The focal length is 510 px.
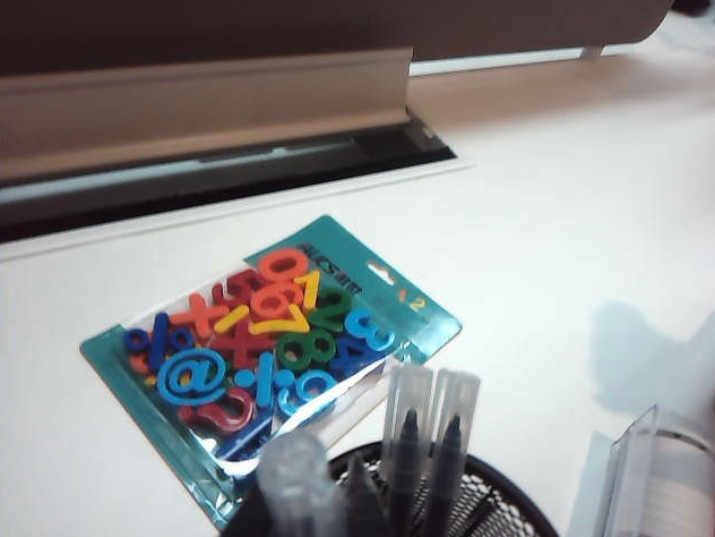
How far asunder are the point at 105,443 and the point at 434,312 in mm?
195

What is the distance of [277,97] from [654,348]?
0.343 metres

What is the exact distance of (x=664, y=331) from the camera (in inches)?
13.70

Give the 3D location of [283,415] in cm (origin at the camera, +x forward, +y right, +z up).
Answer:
(25.4, -3.7, -7.2)

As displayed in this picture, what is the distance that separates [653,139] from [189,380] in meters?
0.522

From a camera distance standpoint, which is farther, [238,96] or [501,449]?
[238,96]

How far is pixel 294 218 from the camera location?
1.218 feet

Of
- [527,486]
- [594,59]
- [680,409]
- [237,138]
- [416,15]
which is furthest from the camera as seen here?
[594,59]

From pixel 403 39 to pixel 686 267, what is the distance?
1.064 feet

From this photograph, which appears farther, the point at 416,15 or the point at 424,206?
the point at 416,15

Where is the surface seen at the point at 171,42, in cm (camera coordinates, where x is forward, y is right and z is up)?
(40.3, -14.4, 17.5)

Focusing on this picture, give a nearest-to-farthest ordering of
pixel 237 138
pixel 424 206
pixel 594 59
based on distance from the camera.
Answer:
pixel 424 206
pixel 237 138
pixel 594 59

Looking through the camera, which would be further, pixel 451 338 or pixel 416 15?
pixel 416 15

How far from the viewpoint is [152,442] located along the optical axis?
245 millimetres

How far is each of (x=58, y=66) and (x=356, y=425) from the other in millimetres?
335

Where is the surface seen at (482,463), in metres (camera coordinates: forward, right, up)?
(0.159, 0.039, -0.061)

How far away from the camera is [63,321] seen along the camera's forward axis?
0.934 ft

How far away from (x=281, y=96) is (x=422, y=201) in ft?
0.493

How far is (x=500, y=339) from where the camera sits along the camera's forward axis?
1.055 ft

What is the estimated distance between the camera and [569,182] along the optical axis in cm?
45.9

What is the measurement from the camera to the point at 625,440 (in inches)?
10.35

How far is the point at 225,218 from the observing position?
361mm

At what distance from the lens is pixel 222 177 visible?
15.44 inches
